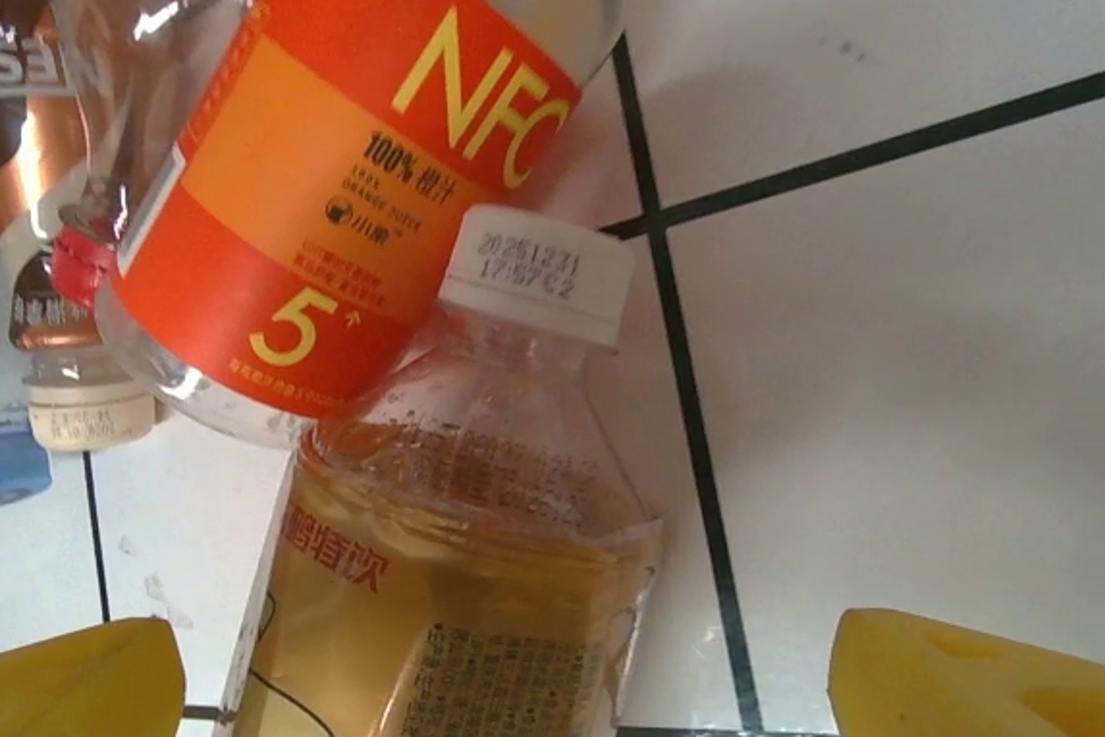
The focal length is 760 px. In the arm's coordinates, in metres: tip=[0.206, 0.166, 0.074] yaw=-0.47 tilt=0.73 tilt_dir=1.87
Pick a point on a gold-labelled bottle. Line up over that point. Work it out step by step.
Gold-labelled bottle: at (450, 627)
Going straight down, the gripper lands at: (557, 624)
Error right in the picture ≈ -0.010 m
Error up in the picture ≈ 0.000 m
Picture right, in the arm's axes = (cos(yaw), sin(yaw)) = (cos(-0.47), sin(-0.47)) = (0.892, -0.453)
Picture up, in the arm's axes = (-sin(yaw), cos(yaw)) = (0.453, 0.892)
Move = error right · picture right + error up · picture up = -0.010 · (0.892, -0.453) + 0.000 · (0.453, 0.892) = (-0.009, 0.005) m
New position = tip + move = (0.206, 0.166) + (-0.009, 0.005) = (0.197, 0.171) m
Length of the move = √((-0.009)² + 0.005²) = 0.010 m
Lined up already (within 0.02 m)? 0.010 < 0.02, so yes
